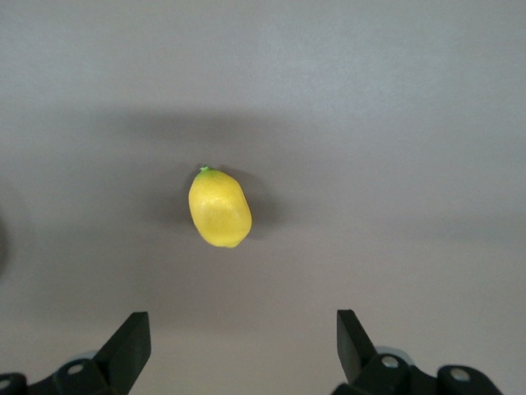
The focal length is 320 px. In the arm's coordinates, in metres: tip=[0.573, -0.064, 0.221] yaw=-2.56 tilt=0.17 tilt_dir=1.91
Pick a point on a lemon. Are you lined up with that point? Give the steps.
Lemon: pixel (219, 207)
Where the gripper would land: (261, 196)
Gap right in the picture ≈ -0.041 m
Gap up in the picture ≈ 0.004 m
Picture right, in the arm's axes = (cos(yaw), sin(yaw)) = (cos(-2.56), sin(-2.56)) = (-0.836, -0.549)
Picture up, in the arm's axes = (-sin(yaw), cos(yaw)) = (0.549, -0.836)
Move = gap right · picture right + gap up · picture up = -0.041 · (-0.836, -0.549) + 0.004 · (0.549, -0.836) = (0.036, 0.019) m
Target = tip + move = (0.573, -0.064) + (0.036, 0.019) = (0.609, -0.045) m
Length of the move = √(0.036² + 0.019²) = 0.041 m
Lined up (within 0.02 m)? 0.041 ≥ 0.02, so no
